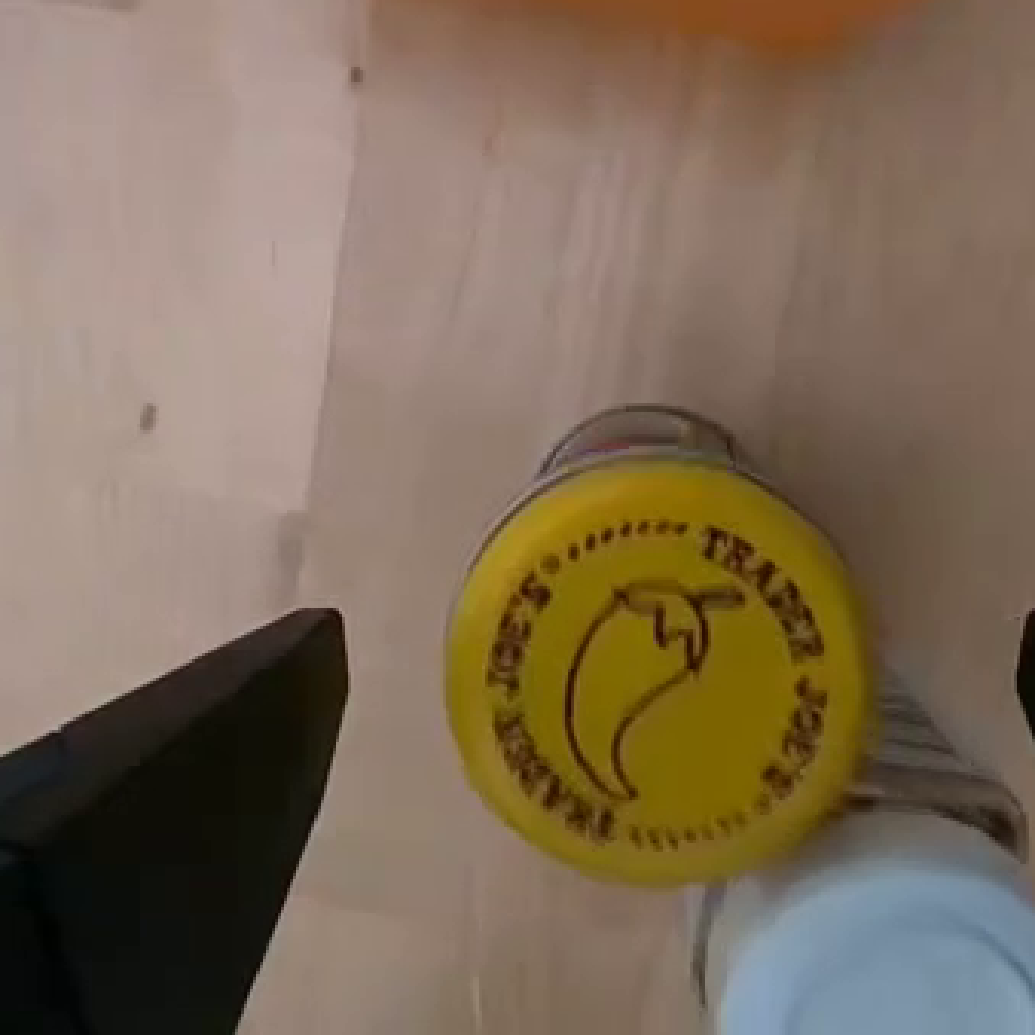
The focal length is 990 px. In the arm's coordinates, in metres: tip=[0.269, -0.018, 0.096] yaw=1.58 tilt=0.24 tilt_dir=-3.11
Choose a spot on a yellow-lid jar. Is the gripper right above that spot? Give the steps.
Yellow-lid jar: pixel (654, 697)
Spot straight below the gripper: (679, 667)
Gap right in the picture ≈ -0.003 m
Gap up in the picture ≈ -0.002 m
Picture right, in the arm's axes = (cos(yaw), sin(yaw)) = (cos(1.58), sin(1.58)) = (-0.009, 1.000)
Picture up, in the arm's axes = (-sin(yaw), cos(yaw)) = (-1.000, -0.009)
Move = gap right * picture right + gap up * picture up = -0.003 * (-0.009, 1.000) + (-0.002) * (-1.000, -0.009) = (0.002, -0.003) m
New position = tip + move = (0.269, -0.018) + (0.002, -0.003) = (0.271, -0.021) m
Distance to move = sqrt(0.002^2 + (-0.003)^2) = 0.004 m
Lined up (within 0.02 m)? 0.004 < 0.02, so yes
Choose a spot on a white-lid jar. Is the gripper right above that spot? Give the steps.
White-lid jar: pixel (902, 929)
Spot straight below the gripper: (679, 667)
Gap right in the picture ≈ 0.025 m
Gap up in the picture ≈ -0.030 m
Picture right, in the arm's axes = (cos(yaw), sin(yaw)) = (cos(1.58), sin(1.58)) = (-0.009, 1.000)
Picture up, in the arm's axes = (-sin(yaw), cos(yaw)) = (-1.000, -0.009)
Move = gap right * picture right + gap up * picture up = 0.025 * (-0.009, 1.000) + (-0.030) * (-1.000, -0.009) = (0.030, 0.025) m
New position = tip + move = (0.269, -0.018) + (0.030, 0.025) = (0.299, 0.007) m
Distance to move = sqrt(0.030^2 + 0.025^2) = 0.039 m
Lined up (within 0.02 m)? 0.039 >= 0.02, so no
